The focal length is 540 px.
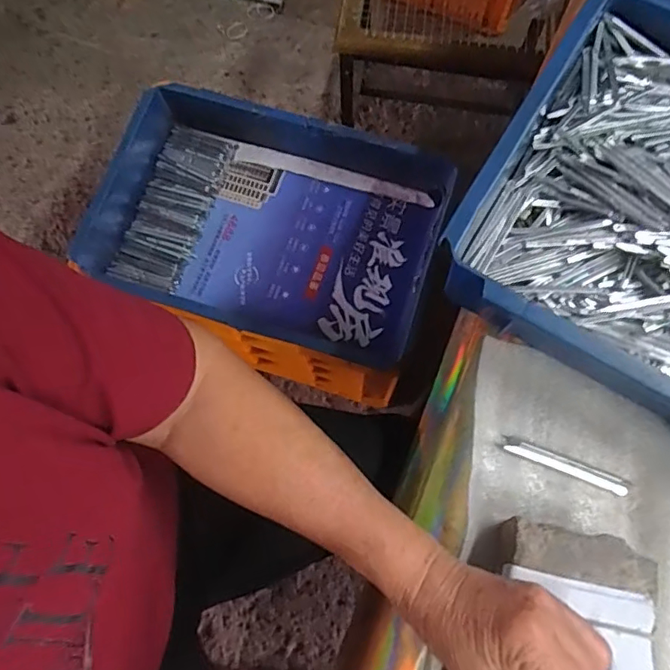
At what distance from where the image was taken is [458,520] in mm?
381

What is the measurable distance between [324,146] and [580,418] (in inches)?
18.99

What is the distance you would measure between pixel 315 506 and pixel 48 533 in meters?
0.141

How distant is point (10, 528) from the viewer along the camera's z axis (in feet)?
0.670

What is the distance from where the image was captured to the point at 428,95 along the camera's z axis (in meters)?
1.015

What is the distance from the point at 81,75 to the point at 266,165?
54.4 centimetres

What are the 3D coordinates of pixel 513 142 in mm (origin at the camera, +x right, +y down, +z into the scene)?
(125, -134, 378)

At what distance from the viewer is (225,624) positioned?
832 millimetres

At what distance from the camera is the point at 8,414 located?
0.662 feet

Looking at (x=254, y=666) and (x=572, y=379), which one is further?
(x=254, y=666)

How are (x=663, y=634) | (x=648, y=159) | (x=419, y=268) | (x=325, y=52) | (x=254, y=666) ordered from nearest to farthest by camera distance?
(x=663, y=634) < (x=648, y=159) < (x=419, y=268) < (x=254, y=666) < (x=325, y=52)

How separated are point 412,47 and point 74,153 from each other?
647 millimetres

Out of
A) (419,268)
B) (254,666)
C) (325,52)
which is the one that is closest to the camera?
(419,268)

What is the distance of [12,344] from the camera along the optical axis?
20.5 cm

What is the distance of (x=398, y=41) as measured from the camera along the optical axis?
2.433ft

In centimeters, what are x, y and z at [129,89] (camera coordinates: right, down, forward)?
(-38.7, -46.2, 103.4)

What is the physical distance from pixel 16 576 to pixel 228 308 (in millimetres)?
502

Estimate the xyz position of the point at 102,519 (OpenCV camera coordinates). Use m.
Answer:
(-0.110, 0.087, 0.258)

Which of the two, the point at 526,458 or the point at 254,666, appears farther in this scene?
the point at 254,666

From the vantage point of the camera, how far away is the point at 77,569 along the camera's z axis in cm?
24.5

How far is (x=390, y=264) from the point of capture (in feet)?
2.345

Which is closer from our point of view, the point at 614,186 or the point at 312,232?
the point at 614,186

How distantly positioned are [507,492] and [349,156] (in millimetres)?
492
